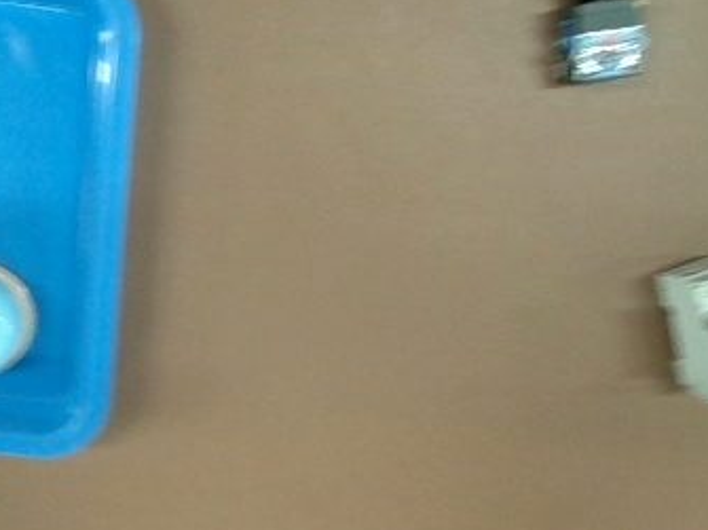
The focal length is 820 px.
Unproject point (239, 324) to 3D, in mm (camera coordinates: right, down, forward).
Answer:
(-66, 34, 468)

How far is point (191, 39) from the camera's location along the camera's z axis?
0.437 meters

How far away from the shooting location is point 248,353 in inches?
18.57

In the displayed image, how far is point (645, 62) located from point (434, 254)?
0.156m

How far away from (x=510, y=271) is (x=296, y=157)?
0.140 m

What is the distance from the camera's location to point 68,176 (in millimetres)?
436

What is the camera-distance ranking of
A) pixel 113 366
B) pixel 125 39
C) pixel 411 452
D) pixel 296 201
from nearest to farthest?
pixel 125 39, pixel 113 366, pixel 296 201, pixel 411 452

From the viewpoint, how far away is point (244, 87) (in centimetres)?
44.5

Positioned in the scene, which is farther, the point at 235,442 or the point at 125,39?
the point at 235,442

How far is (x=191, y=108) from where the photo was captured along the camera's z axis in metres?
0.443

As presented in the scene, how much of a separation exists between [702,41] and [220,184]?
10.93 inches

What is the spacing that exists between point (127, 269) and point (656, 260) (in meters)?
0.307

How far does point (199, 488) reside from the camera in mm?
482

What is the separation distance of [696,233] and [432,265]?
0.157 meters

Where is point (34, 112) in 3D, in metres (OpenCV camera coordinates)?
(-0.170, -0.081, 0.429)

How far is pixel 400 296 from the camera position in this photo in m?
0.478

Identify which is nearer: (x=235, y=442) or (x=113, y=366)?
(x=113, y=366)

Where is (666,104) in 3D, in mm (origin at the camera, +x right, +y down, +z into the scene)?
(174, -89, 481)

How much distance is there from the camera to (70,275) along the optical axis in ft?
1.460

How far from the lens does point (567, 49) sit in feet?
1.469

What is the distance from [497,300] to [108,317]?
0.729ft

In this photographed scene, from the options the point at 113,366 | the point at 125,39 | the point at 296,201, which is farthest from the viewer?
the point at 296,201
